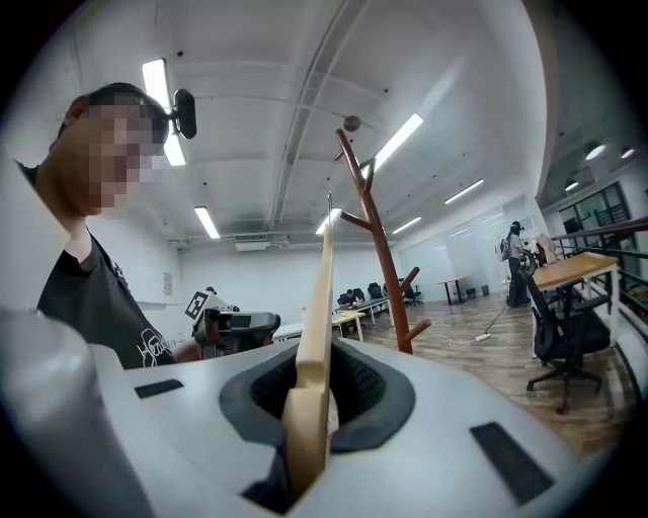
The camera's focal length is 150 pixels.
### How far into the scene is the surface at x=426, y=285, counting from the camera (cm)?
481.2

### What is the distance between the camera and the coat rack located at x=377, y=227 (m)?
0.370

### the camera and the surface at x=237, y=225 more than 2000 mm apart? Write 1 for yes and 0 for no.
1

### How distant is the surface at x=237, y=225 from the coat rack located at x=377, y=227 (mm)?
4280

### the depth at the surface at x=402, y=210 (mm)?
5582

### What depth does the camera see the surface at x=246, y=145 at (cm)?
184.3

